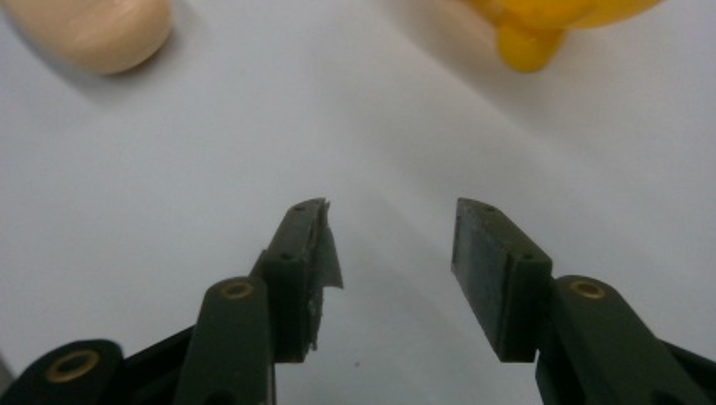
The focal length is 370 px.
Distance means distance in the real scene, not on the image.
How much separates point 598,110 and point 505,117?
0.047 m

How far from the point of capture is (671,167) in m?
0.170

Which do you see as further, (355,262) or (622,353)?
(355,262)

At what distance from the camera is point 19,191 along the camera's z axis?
0.164m

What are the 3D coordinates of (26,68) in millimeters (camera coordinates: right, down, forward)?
(-166, -67, 183)

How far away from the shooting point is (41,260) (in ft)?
0.509

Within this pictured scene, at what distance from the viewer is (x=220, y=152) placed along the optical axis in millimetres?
170

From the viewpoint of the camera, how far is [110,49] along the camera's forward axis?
0.520 feet

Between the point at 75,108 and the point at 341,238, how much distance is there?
0.145 meters

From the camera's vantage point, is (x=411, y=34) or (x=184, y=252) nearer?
(x=184, y=252)

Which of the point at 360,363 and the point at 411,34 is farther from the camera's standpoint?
the point at 411,34

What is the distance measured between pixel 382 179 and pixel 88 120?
143 millimetres

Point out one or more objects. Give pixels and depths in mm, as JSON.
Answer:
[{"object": "orange bowl", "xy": [547, 21], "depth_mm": 152}]

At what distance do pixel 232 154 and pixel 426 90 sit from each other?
0.098 metres

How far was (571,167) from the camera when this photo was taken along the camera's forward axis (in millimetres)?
169

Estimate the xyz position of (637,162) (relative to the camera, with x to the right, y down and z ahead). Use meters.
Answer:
(0.131, -0.018, 0.170)

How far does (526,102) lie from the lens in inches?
7.05

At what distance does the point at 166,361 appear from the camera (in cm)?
6.2
